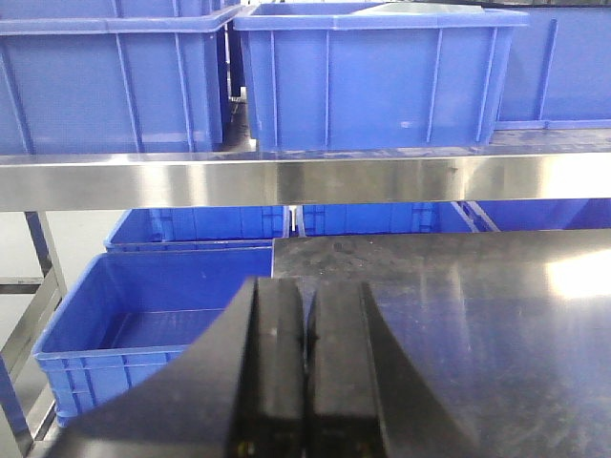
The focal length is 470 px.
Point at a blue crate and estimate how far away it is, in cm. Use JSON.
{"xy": [404, 80], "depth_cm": 59.3}
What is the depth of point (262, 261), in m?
1.101
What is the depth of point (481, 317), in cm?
45.6
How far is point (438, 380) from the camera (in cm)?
38.5
